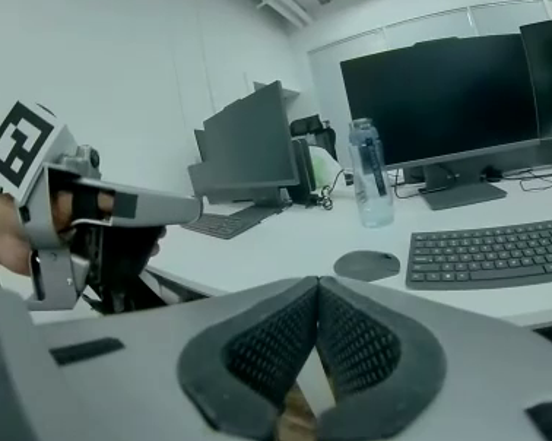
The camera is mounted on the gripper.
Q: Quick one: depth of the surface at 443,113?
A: 41 cm
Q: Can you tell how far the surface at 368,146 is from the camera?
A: 42 cm
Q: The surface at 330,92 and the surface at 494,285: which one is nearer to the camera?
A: the surface at 494,285
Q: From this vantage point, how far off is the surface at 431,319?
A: 6 cm
